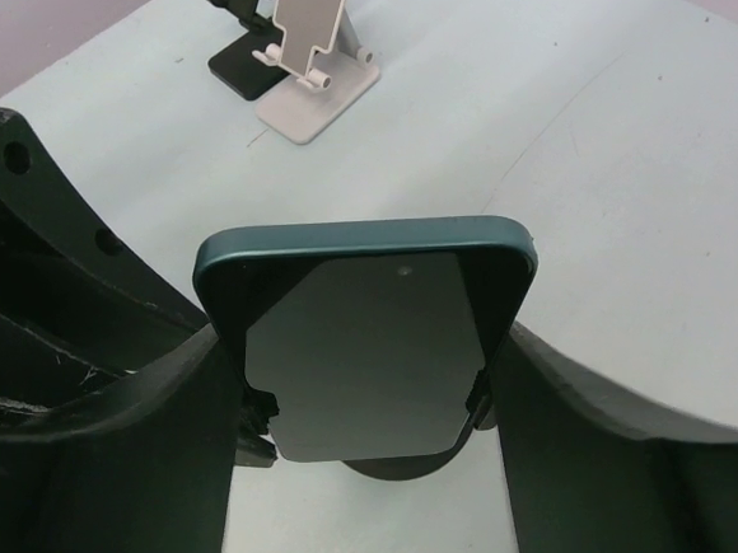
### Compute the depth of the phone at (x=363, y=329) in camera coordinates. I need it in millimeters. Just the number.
113

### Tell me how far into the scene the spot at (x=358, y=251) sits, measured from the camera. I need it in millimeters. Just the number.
91

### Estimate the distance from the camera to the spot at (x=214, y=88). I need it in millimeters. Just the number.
476

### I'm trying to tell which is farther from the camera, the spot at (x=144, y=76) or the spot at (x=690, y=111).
spot at (x=144, y=76)

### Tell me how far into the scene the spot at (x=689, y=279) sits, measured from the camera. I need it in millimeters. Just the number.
350

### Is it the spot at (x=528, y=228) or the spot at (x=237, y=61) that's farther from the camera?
spot at (x=237, y=61)

